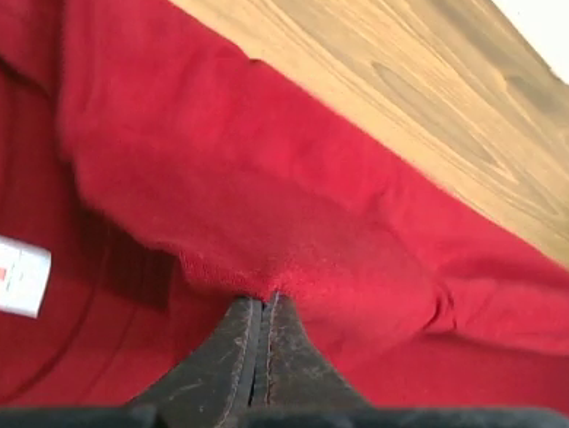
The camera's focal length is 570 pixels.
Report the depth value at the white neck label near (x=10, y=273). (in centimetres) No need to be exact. 23 cm
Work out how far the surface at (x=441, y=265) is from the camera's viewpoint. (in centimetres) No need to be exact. 38 cm
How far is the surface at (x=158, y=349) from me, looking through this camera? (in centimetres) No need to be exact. 26 cm
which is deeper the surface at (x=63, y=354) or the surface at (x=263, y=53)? the surface at (x=263, y=53)
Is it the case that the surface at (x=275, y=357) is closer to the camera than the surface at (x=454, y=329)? yes
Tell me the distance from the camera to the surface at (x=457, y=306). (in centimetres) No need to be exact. 38 cm
